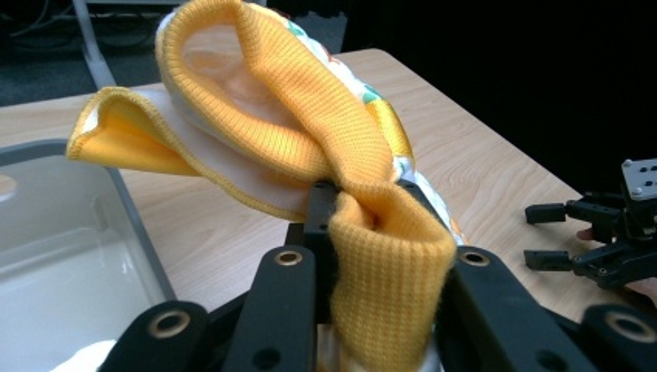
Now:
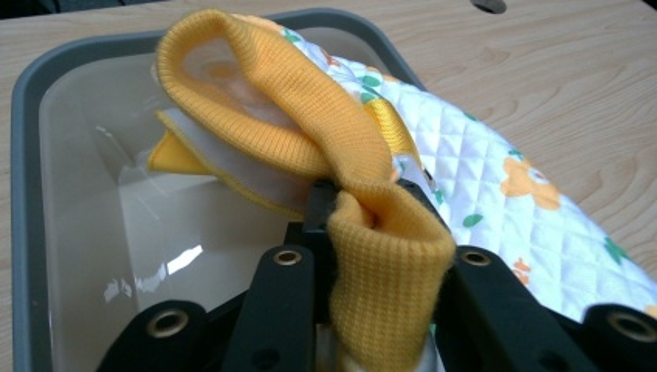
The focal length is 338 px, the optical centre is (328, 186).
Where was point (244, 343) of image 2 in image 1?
on the gripper
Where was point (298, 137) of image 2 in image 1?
moved
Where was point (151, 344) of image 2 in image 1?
on the gripper
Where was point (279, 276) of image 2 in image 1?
on the gripper
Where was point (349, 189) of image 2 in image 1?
moved
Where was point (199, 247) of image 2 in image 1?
out of view
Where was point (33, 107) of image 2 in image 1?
out of view
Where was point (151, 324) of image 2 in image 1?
on the gripper
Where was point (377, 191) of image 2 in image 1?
moved
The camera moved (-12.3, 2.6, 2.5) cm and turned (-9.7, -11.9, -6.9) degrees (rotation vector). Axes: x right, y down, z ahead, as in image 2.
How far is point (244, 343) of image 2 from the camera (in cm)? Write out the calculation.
Same point in image 1: it moves with the camera, so can't triangulate
Depth by eye: about 5.0 cm
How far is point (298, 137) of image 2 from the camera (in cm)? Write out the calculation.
Same point in image 1: it moved, so can't triangulate
Depth by eye: about 10.1 cm
